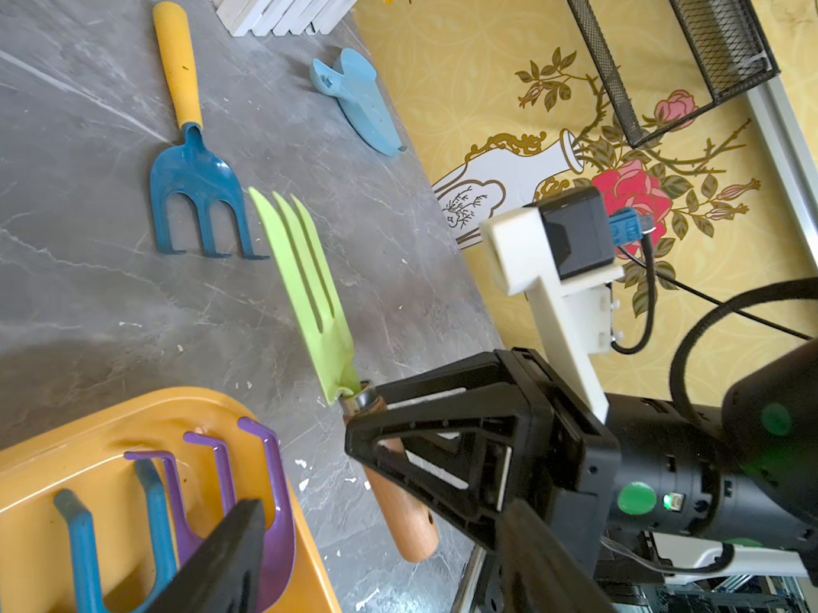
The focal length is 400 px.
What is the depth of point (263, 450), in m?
0.199
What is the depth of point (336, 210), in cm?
43.0
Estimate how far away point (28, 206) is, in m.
0.217
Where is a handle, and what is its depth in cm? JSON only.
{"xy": [172, 26], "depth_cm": 31.5}
